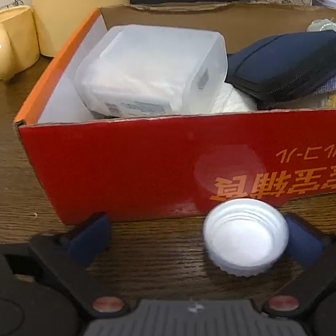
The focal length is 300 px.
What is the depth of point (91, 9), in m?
0.330
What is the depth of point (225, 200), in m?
0.156
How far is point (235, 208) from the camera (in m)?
0.145
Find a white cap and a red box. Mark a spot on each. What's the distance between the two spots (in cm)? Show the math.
White cap: pixel (247, 242), depth ~ 13.2 cm
Red box: pixel (135, 164), depth ~ 13.0 cm
Offset across the image ~ 6.2 cm
Depth offset = 13.2 - 13.0 = 0.2 cm
Distance = sqrt(offset across the image**2 + depth offset**2) = sqrt(6.2**2 + 0.2**2) = 6.2 cm
